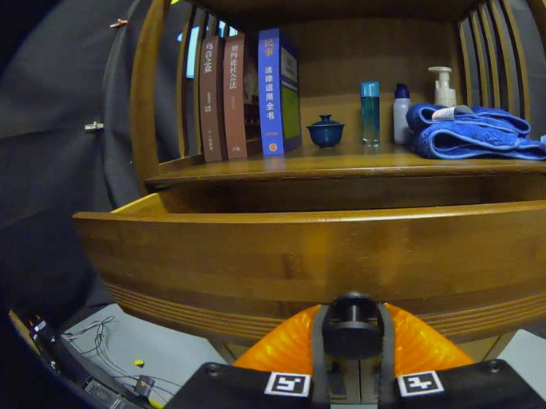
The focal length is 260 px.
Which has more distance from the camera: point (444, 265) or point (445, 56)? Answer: Point (445, 56)
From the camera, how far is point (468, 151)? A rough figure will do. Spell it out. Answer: Twenty-three centimetres
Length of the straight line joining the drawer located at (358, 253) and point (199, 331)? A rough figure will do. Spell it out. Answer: Fourteen centimetres
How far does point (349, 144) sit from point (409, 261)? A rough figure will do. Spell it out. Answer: Forty centimetres
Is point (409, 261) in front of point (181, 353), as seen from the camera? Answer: Yes
